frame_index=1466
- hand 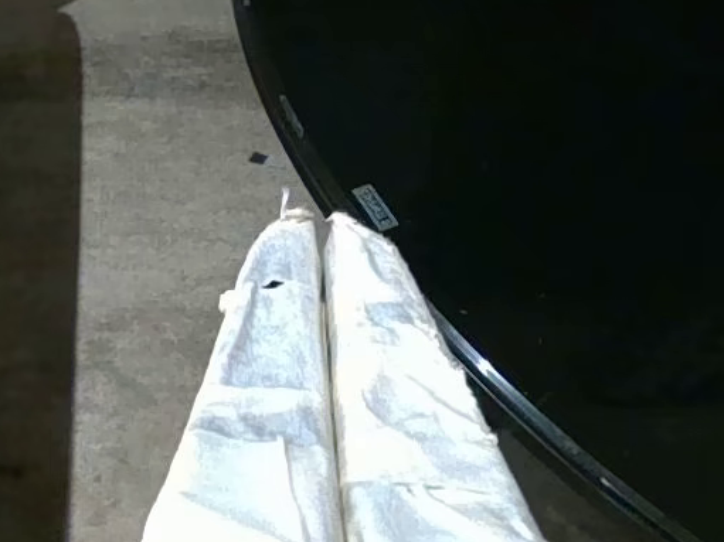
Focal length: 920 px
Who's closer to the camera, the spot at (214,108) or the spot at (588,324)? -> The spot at (588,324).
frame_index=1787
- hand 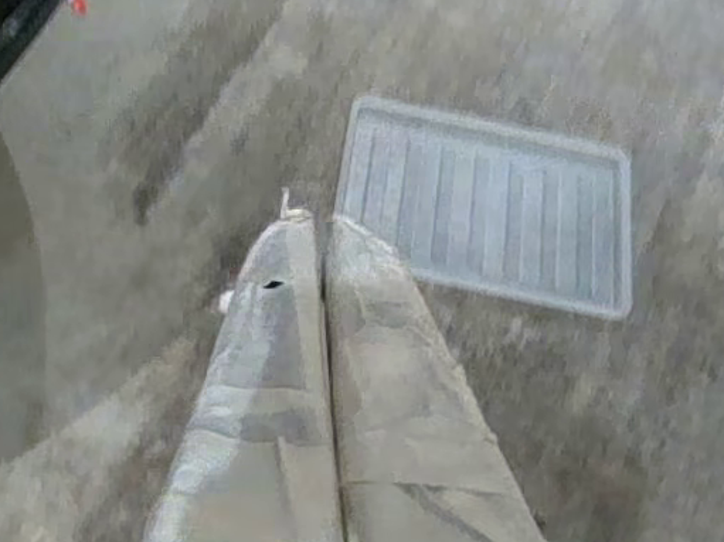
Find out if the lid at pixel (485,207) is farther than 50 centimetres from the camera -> Yes.
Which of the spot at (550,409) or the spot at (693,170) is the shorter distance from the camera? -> The spot at (550,409).
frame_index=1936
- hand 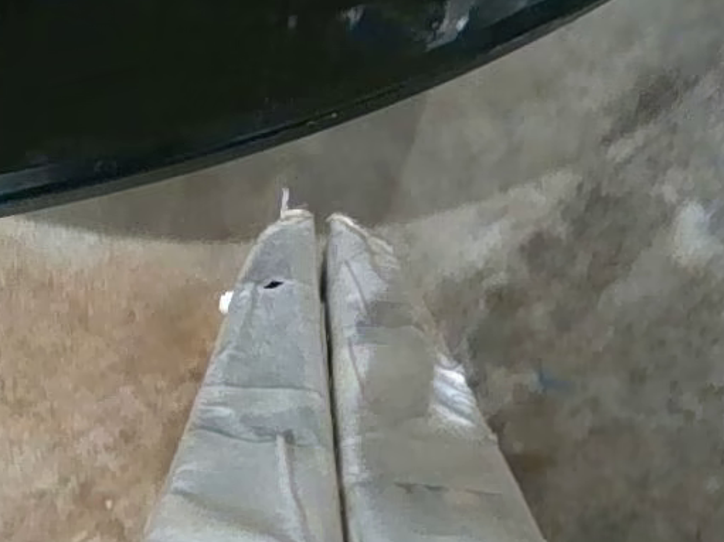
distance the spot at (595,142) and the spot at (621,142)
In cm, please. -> 1.9 centimetres.
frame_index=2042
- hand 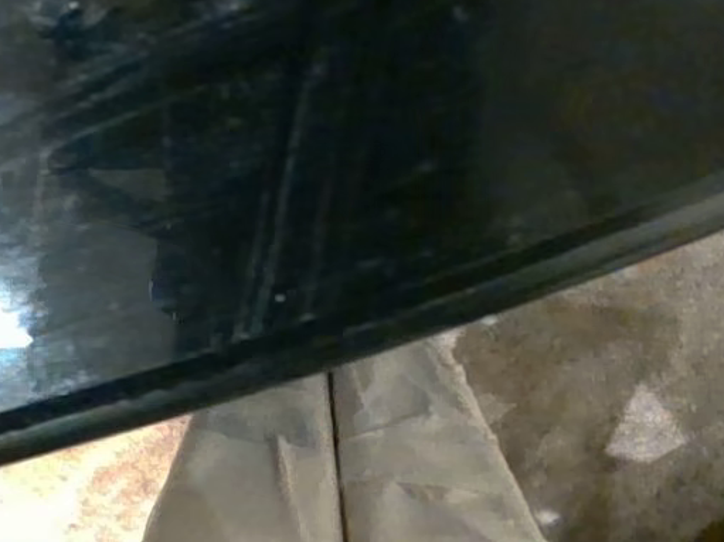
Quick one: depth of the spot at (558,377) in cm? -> 53.9 centimetres.
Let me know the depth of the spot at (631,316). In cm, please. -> 53.7 centimetres.
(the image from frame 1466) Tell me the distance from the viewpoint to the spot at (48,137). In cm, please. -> 96.8 centimetres.
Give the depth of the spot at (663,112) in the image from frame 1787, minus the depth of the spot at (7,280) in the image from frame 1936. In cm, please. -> 37.3 centimetres.
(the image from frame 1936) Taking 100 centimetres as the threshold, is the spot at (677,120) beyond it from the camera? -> No.
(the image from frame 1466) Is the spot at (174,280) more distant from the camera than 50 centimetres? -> Yes.
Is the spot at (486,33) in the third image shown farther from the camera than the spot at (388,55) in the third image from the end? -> No.
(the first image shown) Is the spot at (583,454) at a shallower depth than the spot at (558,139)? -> Yes.
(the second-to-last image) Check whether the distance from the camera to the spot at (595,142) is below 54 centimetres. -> No.
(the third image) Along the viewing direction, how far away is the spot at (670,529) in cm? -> 65.9 centimetres.
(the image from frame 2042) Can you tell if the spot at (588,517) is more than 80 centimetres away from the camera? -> No.
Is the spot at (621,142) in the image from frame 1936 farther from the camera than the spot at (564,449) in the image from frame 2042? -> Yes.
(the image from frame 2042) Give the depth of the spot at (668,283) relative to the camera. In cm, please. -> 53.5 centimetres.
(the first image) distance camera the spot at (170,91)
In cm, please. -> 103.9 centimetres.
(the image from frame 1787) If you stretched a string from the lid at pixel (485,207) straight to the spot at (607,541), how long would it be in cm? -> 31.0 centimetres.
